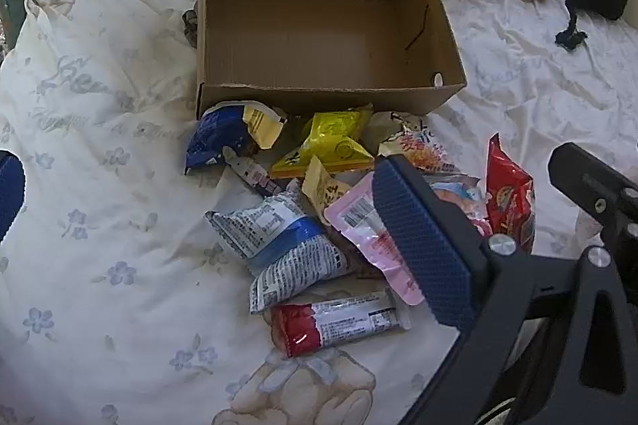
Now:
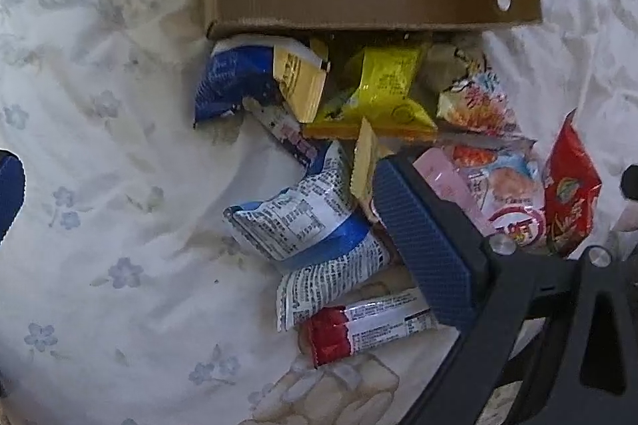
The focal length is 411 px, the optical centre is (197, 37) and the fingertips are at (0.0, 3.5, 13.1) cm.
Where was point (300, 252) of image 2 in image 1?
[266, 246]
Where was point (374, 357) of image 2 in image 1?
[345, 353]
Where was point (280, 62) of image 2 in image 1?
[248, 113]
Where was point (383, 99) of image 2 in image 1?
[328, 139]
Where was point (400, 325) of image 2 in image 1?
[365, 319]
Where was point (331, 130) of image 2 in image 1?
[292, 172]
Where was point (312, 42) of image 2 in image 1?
[275, 108]
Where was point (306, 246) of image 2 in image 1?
[270, 238]
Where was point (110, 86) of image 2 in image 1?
[122, 144]
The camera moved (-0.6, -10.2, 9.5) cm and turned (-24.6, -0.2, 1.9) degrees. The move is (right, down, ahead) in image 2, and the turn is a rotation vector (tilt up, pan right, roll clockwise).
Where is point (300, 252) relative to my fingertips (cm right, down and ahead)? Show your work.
Same point in image 1: (266, 246)
Lens distortion: noticeable, but triangulation still works here
With the camera's turn undone = (266, 246) rotated by (24.6, 0.2, -1.9) degrees = (263, 52)
Parallax in y = 52 − 252 = -200 px
Pixels from centre = 52 − 37 = 15 px
Depth = (focal length × move down − pixels from centre × move ahead) / parallax = (411 × (-10.2) − 15 × 9.5) / (-200) = (-4192.2 − 142.5) / (-200) = -4334.7 / (-200) = 21.7 cm
Right of the camera ≈ 6.2 cm
Down from the camera ≈ 12.9 cm
From the fingertips = (right, down, depth) − fingertips = (6.2, 12.9, 21.7) − (0.0, 3.5, 13.1) = (6.2, 9.4, 8.6) cm
Would the fingertips close on that exact spot? no
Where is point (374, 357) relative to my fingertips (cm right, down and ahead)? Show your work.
Same point in image 1: (345, 353)
Lens distortion: too large to triangulate
Depth ≈ 19.6 cm
Right of the camera ≈ 12.0 cm
Down from the camera ≈ 21.7 cm
From the fingertips = (right, down, depth) − fingertips = (12.0, 21.7, 19.6) − (0.0, 3.5, 13.1) = (12.0, 18.2, 6.5) cm
Would the fingertips close on that exact spot? no
